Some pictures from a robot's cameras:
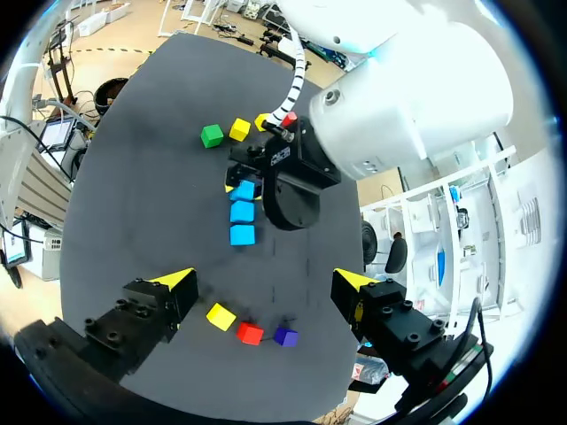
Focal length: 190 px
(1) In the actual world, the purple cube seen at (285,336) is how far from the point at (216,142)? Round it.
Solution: 37 cm
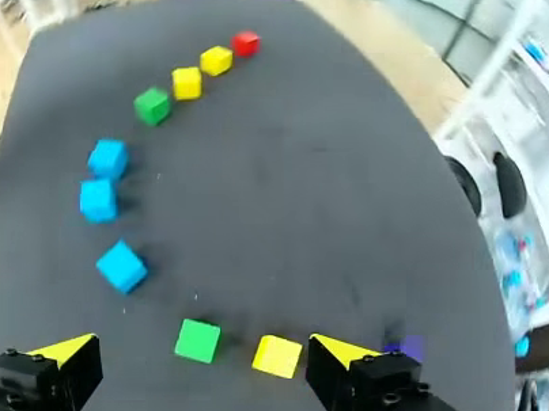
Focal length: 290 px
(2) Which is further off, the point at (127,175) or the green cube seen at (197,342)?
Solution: the point at (127,175)
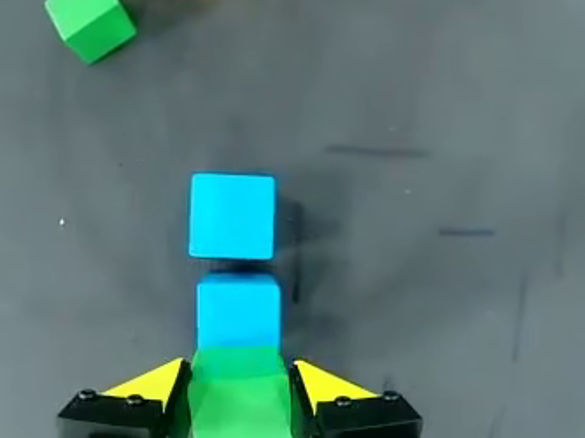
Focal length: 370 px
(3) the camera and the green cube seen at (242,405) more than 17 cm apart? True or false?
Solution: false
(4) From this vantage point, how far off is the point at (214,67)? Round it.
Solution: 16 cm
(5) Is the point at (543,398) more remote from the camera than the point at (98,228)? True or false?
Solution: true
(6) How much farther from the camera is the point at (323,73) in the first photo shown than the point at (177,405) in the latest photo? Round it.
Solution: 245 cm
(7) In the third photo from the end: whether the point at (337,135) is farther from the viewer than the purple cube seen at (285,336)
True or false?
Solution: false
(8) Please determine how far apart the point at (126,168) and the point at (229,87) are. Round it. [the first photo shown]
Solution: 31 cm
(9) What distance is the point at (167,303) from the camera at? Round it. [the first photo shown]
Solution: 6 cm
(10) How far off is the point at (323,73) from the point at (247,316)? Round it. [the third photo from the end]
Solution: 346 cm
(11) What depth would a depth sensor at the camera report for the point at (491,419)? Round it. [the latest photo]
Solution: 18 cm
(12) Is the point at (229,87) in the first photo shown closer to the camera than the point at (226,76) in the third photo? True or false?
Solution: false
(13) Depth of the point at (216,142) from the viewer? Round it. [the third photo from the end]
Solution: 32 cm
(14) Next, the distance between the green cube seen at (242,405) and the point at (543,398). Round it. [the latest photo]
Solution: 21 cm
